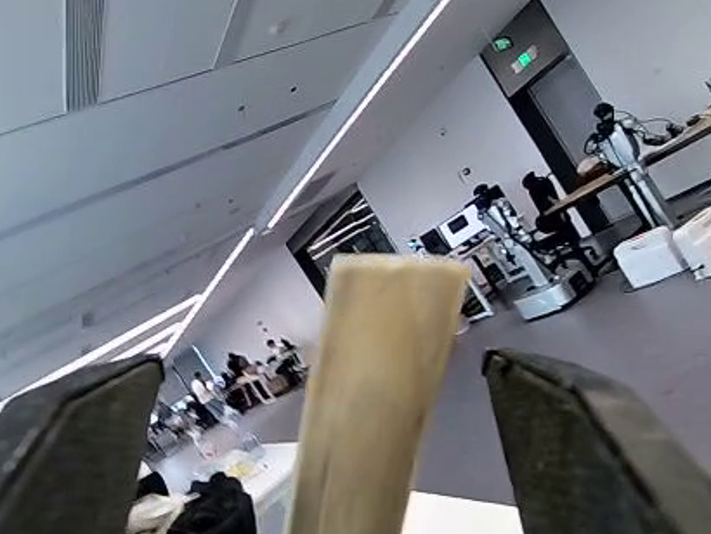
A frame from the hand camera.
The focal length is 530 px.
The z-distance from the camera to pixel (678, 456) is 6.2 cm.
The distance from the camera to pixel (319, 477) is 9.1 cm.
Seen from the camera, pixel (616, 507) lies at a depth of 6.0 cm.
The distance from pixel (339, 366) to pixel (616, 507) is 4.6 cm.
